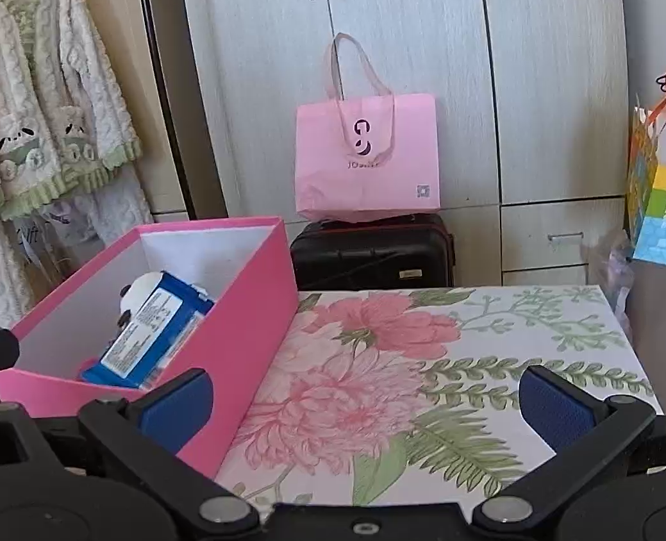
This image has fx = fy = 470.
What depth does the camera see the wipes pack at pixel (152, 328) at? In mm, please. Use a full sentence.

From the viewpoint of this photo, the wipes pack at pixel (152, 328) is 394 millimeters away.

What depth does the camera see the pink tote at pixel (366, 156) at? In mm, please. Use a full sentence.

From the viewpoint of this photo, the pink tote at pixel (366, 156) is 994 millimeters away.

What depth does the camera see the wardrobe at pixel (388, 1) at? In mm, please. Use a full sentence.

From the viewpoint of this photo, the wardrobe at pixel (388, 1) is 938 millimeters away.

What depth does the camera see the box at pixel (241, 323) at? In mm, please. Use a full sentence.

From the viewpoint of this photo, the box at pixel (241, 323) is 398 millimeters away.

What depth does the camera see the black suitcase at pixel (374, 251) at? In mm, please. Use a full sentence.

From the viewpoint of this photo, the black suitcase at pixel (374, 251) is 983 millimeters away.

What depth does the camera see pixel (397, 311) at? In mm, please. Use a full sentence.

From the viewpoint of this photo, pixel (397, 311) is 512 millimeters away.

